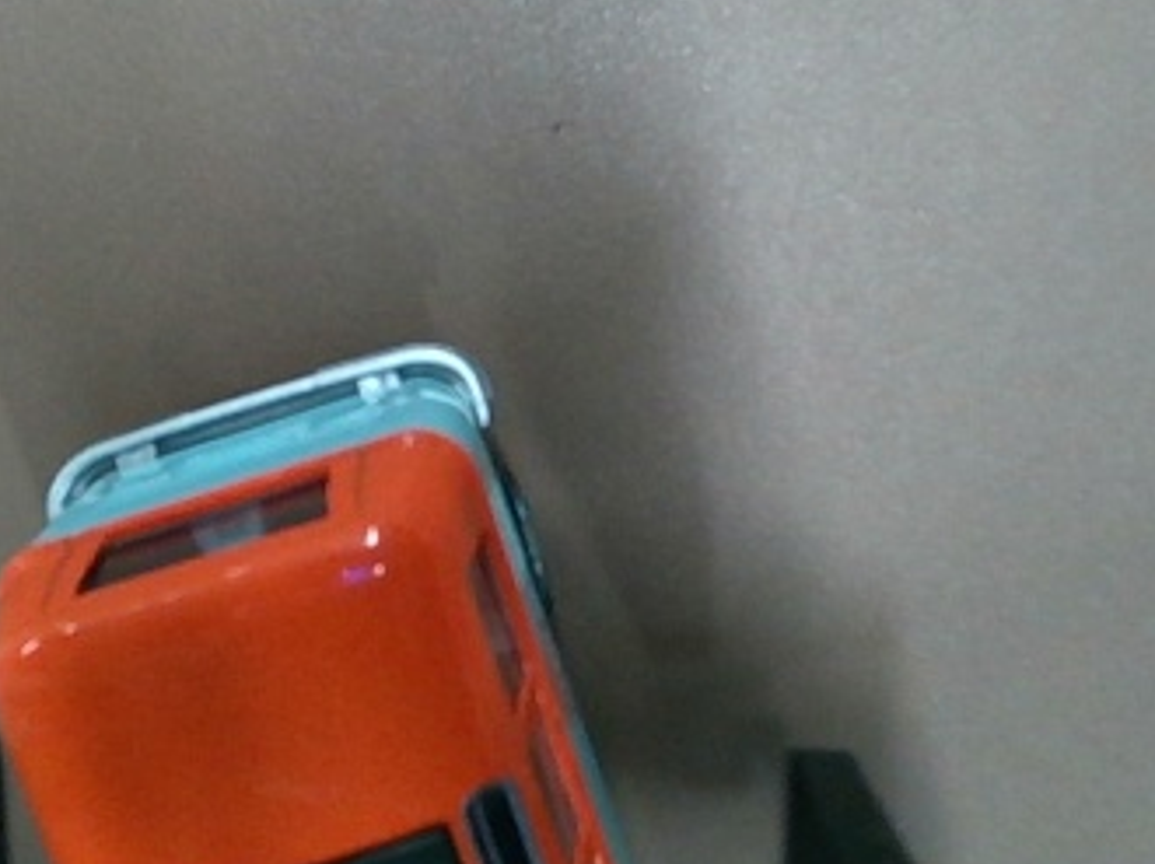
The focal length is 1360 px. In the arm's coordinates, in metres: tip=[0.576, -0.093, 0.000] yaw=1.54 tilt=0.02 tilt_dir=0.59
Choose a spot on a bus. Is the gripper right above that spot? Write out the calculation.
Bus: at (316, 785)
Where the gripper would land: (409, 785)
Error right in the image ≈ -0.005 m
Error up in the image ≈ 0.026 m
Image right, in the arm's axes = (cos(yaw), sin(yaw)) = (cos(1.54), sin(1.54)) = (0.031, 1.000)
Image up, in the arm's axes = (-sin(yaw), cos(yaw)) = (-1.000, 0.031)
Move = error right × image right + error up × image up = -0.005 × (0.031, 1.000) + 0.026 × (-1.000, 0.031) = (-0.026, -0.004) m
Target = tip + move = (0.576, -0.093) + (-0.026, -0.004) = (0.550, -0.097) m
Length of the move = √((-0.026)² + (-0.004)²) = 0.026 m
Lined up (within 0.02 m)? 0.026 ≥ 0.02, so no
